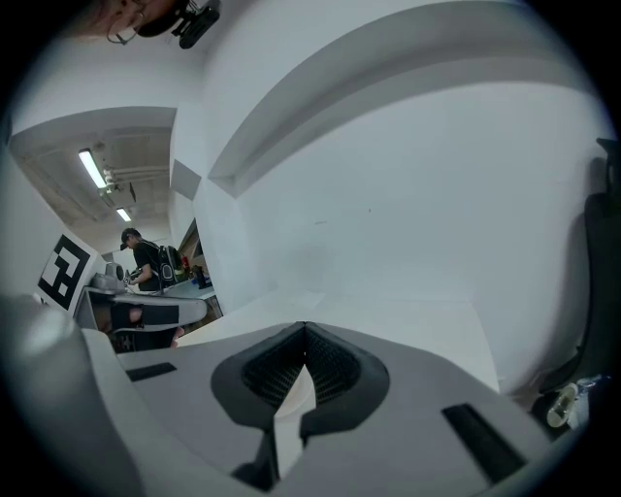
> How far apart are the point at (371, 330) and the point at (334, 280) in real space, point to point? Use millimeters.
~241 mm
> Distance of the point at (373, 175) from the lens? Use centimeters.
~37.2 cm
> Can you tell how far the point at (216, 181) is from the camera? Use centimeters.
~77.5 cm
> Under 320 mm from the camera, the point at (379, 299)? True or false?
false
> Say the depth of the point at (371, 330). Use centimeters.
~32.0 cm
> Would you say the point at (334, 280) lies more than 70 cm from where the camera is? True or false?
false
